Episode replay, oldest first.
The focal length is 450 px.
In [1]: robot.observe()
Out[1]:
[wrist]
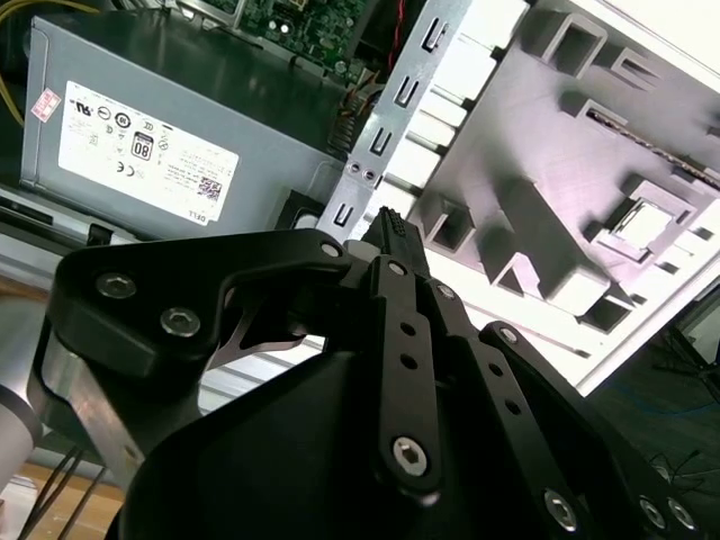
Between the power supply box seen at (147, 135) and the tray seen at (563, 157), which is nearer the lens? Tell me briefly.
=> Looks like the power supply box.
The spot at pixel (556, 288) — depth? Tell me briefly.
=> 25.2 centimeters or so.
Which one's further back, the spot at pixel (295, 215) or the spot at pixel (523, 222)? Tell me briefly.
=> That would be the spot at pixel (523, 222).
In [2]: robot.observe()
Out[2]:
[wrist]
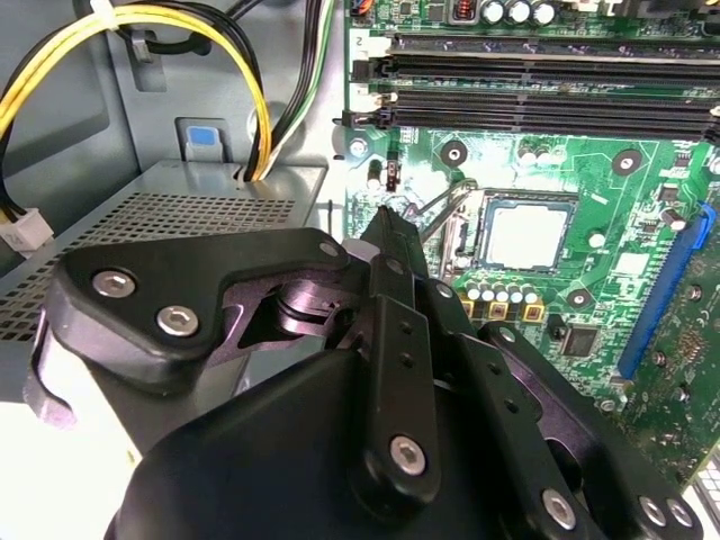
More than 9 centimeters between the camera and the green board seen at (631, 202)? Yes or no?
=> Yes.
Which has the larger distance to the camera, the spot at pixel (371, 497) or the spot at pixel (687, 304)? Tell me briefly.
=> Probably the spot at pixel (687, 304).
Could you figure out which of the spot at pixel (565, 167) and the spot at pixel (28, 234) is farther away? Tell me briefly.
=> Looks like the spot at pixel (565, 167).
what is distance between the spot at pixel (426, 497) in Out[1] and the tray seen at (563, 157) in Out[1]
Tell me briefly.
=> They're about 34.9 centimeters apart.
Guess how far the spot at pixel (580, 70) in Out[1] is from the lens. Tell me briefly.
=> Its depth is about 28.2 centimeters.
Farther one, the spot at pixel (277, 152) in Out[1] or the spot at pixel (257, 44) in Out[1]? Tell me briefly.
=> My answer is the spot at pixel (257, 44) in Out[1].
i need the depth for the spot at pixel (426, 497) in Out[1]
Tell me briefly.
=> Approximately 6.1 centimeters.
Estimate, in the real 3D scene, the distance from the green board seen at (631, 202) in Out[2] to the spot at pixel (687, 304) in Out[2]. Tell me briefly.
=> About 5.3 centimeters apart.
